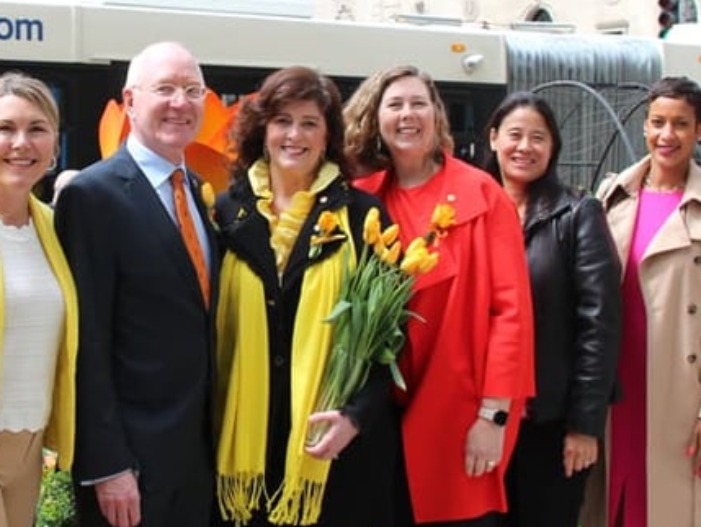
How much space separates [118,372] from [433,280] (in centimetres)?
97

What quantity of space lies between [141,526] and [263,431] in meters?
0.41

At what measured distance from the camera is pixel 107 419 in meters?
3.96

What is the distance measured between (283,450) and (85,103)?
334 inches

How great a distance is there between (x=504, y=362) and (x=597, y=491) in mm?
910

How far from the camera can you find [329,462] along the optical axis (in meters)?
4.27

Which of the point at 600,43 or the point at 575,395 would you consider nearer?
the point at 575,395

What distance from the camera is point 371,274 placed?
4259mm

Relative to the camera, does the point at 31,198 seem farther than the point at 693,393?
No

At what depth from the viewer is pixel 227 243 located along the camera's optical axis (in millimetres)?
4312

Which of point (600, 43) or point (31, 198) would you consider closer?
point (31, 198)

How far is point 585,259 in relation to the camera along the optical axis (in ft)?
15.9

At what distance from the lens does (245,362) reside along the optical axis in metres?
4.23

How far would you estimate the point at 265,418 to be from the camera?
13.9ft

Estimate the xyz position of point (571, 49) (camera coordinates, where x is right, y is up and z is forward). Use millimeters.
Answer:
(2119, 2069, 15833)

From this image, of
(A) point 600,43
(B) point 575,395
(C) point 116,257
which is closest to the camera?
(C) point 116,257

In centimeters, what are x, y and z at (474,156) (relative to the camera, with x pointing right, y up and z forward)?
(107, 94, 1423)

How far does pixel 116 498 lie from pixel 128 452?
12cm

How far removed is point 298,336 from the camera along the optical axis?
4.32 meters

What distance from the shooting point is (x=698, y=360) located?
5.09 m

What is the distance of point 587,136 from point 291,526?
38.9 feet

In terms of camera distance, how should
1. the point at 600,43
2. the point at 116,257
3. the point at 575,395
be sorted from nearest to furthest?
the point at 116,257, the point at 575,395, the point at 600,43

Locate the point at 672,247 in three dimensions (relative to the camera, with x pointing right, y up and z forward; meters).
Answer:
(0.98, 0.05, 5.09)
